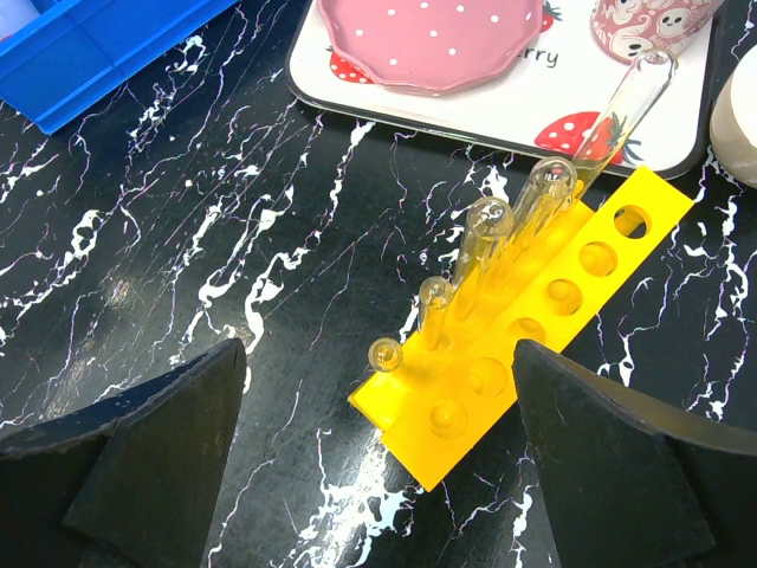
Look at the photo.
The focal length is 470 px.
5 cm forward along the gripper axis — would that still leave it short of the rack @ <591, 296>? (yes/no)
yes
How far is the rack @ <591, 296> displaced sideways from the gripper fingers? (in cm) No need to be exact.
12 cm right
